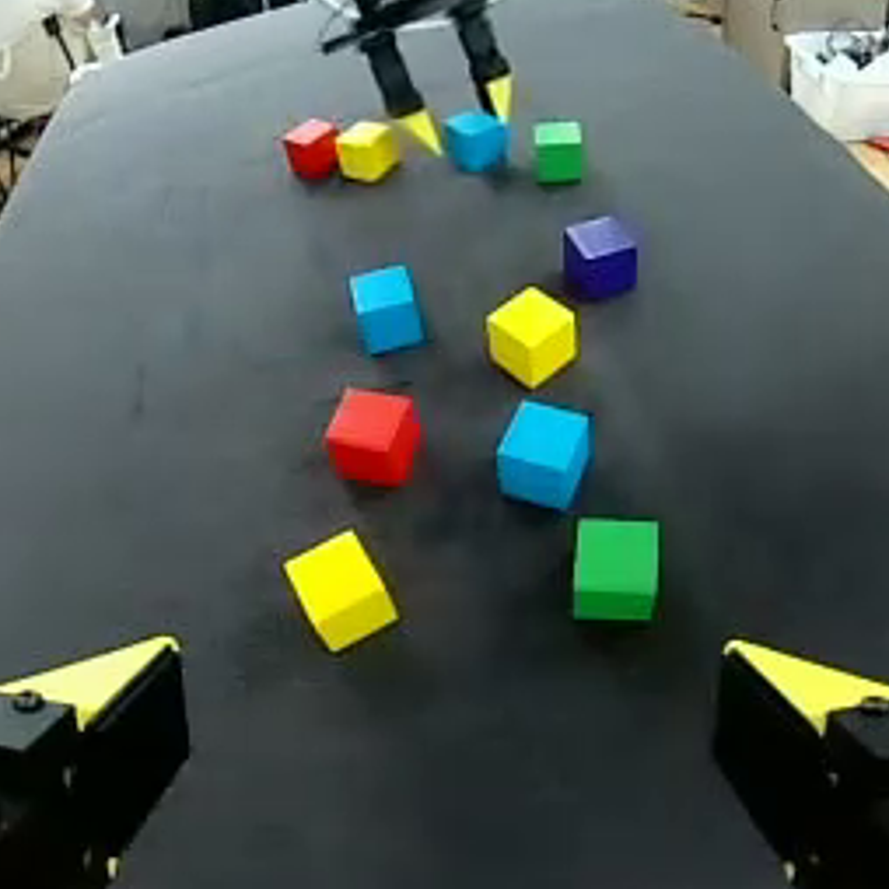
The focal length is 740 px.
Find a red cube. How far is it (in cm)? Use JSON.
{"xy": [379, 428], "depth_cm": 31.6}
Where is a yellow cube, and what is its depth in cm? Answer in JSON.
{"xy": [348, 603], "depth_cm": 26.2}
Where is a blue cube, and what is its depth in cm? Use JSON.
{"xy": [547, 439], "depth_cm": 30.0}
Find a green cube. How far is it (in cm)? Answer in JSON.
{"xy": [617, 551], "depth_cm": 26.1}
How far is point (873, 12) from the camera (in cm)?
176.8
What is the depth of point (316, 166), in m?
0.513
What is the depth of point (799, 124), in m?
0.496
